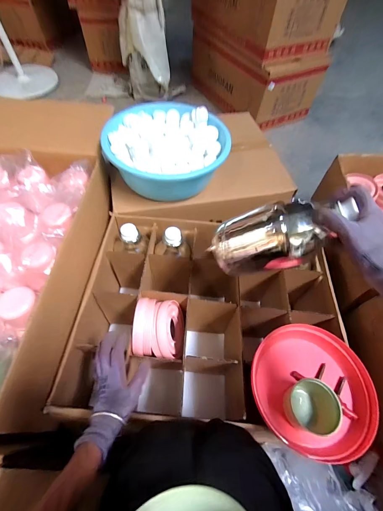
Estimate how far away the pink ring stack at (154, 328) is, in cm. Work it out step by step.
Edge pixels: (157, 300), (157, 358)
Actual span ≈ 13.7 cm
Apparent span = 358 − 300 = 58 px
Focal length ≈ 250 px
Distance from the camera = focal length × actual span ÷ apparent span = 250 × 13.7 ÷ 58 = 59.1 cm
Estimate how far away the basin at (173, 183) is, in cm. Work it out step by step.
Edge pixels: (100, 146), (231, 146)
Actual span ≈ 41.7 cm
Apparent span = 231 − 100 = 131 px
Distance from the camera = focal length × actual span ÷ apparent span = 250 × 41.7 ÷ 131 = 79.6 cm
